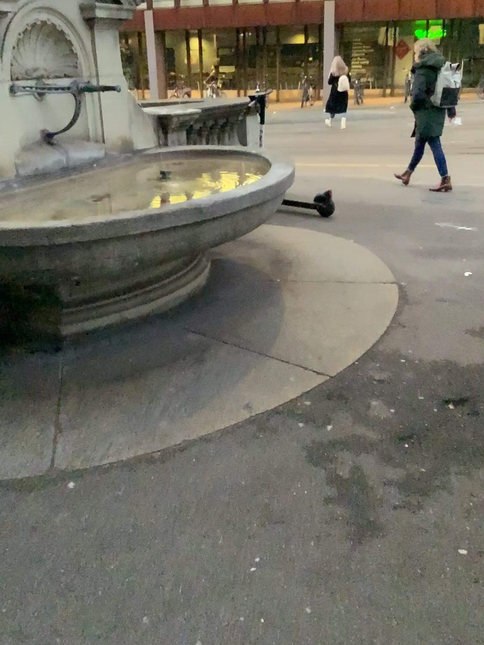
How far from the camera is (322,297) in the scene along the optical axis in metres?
4.32

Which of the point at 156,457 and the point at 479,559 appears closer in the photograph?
the point at 479,559

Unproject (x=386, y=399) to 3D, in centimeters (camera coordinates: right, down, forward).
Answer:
(65, 35, 309)

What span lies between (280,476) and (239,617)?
69cm

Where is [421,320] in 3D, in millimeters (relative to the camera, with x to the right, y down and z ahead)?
(1052, -14, 3980)

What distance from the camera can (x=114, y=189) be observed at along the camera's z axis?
14.2ft

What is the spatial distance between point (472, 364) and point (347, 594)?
1759 millimetres

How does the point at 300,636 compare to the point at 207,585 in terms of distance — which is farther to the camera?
the point at 207,585

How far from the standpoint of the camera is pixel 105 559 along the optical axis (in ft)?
7.02

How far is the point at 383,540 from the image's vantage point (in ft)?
7.17

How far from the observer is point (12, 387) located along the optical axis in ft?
10.7

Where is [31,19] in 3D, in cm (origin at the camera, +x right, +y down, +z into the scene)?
(-125, -179, 398)

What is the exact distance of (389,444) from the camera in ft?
8.94

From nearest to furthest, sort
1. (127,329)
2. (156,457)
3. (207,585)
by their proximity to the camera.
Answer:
(207,585), (156,457), (127,329)

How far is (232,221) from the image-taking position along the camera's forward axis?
151 inches

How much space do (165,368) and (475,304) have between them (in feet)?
6.62

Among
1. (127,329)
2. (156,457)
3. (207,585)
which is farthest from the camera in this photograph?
(127,329)

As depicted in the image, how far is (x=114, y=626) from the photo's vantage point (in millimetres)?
1890

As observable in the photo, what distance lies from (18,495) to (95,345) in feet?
4.39

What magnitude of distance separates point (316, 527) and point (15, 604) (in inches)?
37.0

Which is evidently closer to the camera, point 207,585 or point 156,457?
point 207,585

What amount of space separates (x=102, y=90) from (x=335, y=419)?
3087 millimetres

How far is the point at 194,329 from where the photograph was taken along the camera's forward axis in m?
3.89
